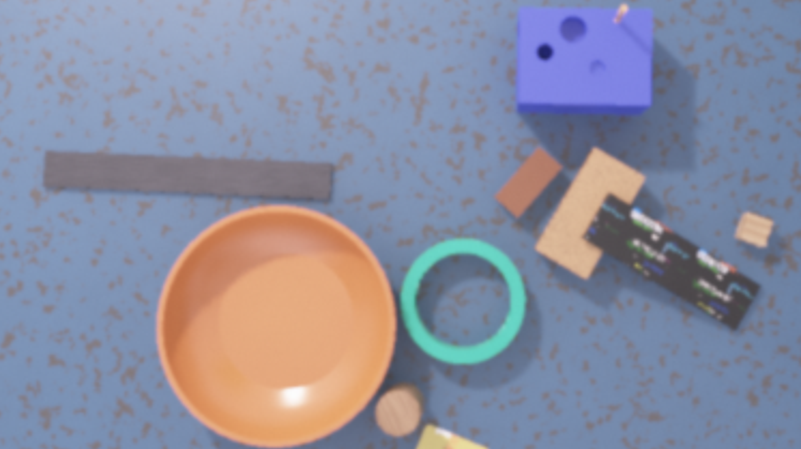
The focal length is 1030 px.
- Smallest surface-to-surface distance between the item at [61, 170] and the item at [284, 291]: 26 millimetres
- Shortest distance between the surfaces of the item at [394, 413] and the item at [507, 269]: 31 millimetres
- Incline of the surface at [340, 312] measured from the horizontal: 0°
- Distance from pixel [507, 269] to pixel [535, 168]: 83 millimetres
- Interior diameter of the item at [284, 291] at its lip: 173 millimetres
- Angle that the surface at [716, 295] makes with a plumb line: 77°
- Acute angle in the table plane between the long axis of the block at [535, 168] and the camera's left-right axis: 48°
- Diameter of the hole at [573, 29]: 21 millimetres
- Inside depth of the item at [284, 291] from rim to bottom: 39 millimetres
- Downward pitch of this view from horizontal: 85°
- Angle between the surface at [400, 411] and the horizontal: 0°
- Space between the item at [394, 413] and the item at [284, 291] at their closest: 7 millimetres
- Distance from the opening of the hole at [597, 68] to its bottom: 5 millimetres
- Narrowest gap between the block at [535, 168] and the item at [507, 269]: 30 millimetres
